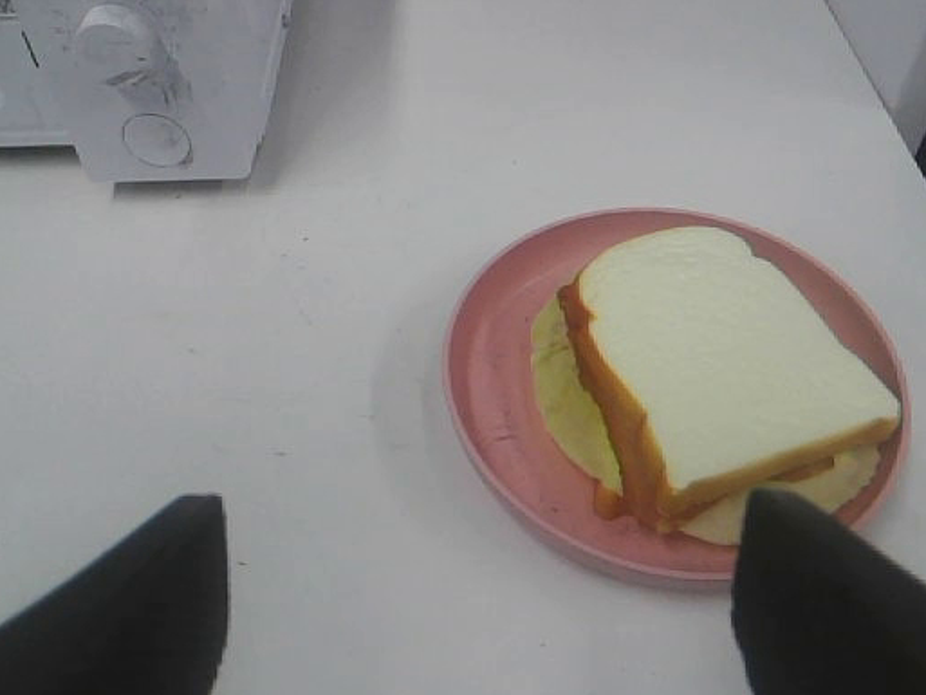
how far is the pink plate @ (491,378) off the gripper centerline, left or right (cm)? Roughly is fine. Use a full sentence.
To be in line with the pink plate @ (491,378), the fingertips should slide 1 centimeter to the right.

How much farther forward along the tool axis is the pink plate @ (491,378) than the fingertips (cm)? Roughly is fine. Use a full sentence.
Along where the gripper points, the separation between its tips and the pink plate @ (491,378) is 30 centimeters.

